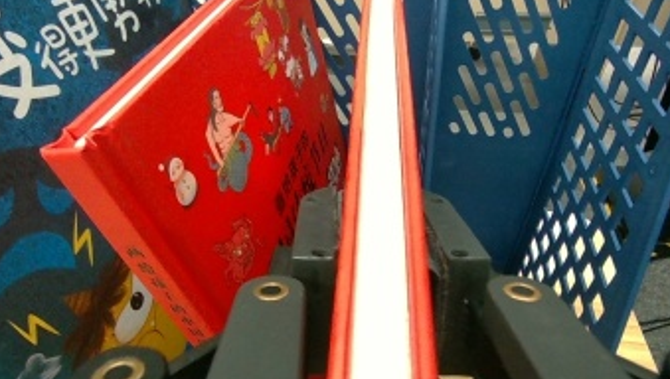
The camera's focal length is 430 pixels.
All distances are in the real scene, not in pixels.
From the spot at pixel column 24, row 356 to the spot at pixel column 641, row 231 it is 230 millimetres.
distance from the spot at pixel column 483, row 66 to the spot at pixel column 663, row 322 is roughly 1052 millimetres
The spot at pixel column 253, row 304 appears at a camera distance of 66 millimetres.
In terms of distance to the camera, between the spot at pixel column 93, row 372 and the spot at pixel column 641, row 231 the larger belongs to the spot at pixel column 641, row 231.
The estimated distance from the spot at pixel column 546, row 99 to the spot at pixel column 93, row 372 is 256 millimetres.
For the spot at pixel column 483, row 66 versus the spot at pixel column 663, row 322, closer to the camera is the spot at pixel column 483, row 66.
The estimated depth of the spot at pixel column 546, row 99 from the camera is 247 millimetres.
